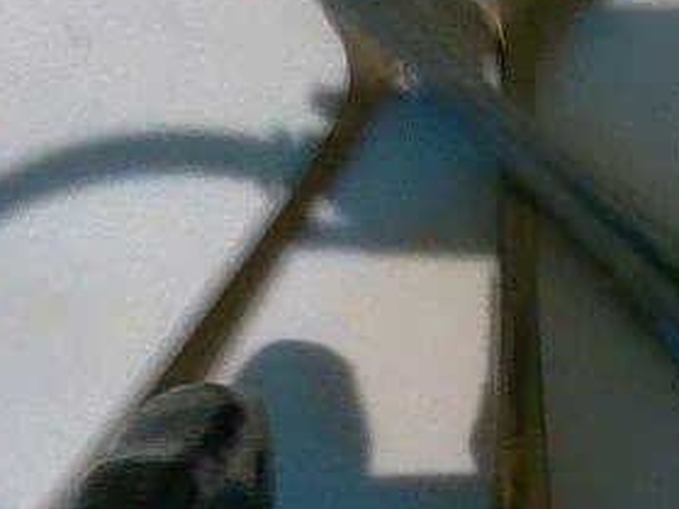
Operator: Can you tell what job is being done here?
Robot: It isn't clear from this blurry close-up, which only shows thin brownish strips and a dark bar over a pale surface.
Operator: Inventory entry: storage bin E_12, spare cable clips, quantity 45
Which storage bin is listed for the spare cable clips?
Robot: E_12
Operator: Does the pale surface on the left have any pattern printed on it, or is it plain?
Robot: Plain, with only shadows across it
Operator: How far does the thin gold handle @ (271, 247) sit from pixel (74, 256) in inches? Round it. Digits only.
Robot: 1
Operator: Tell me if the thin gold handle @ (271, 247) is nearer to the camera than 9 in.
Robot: yep
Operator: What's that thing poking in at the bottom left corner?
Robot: It looks like the dark, rounded tip of a gripper finger.
